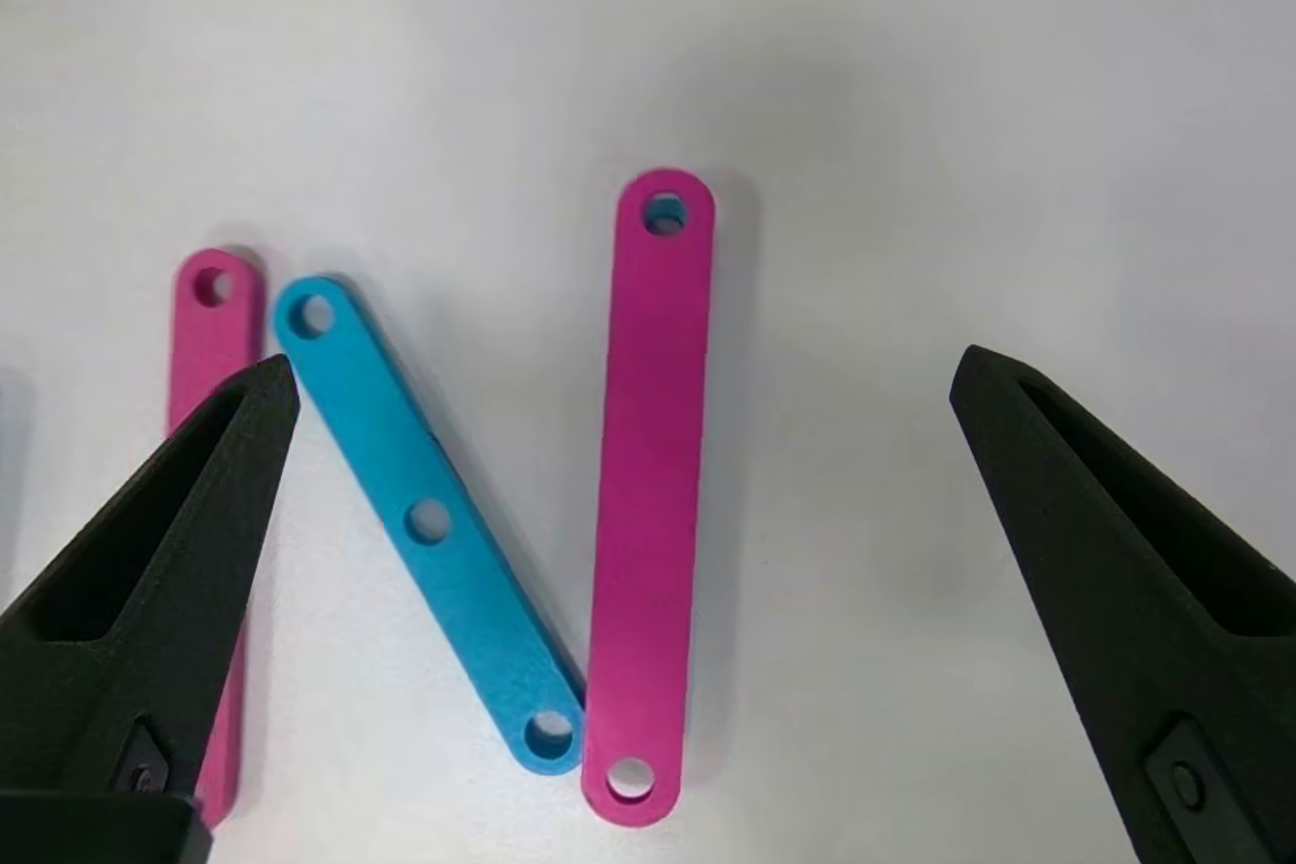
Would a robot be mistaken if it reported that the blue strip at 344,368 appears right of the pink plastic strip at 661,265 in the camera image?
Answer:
yes
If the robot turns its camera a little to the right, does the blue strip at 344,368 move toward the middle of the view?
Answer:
no
